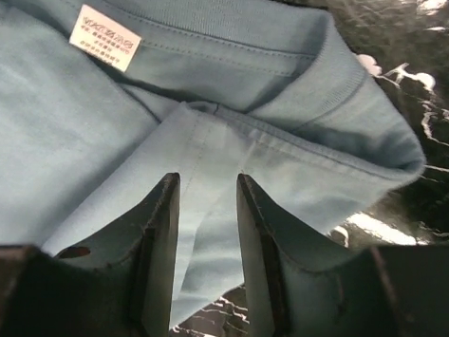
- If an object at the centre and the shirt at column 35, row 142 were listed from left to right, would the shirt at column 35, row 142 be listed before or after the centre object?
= before
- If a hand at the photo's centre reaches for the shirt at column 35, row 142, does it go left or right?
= left
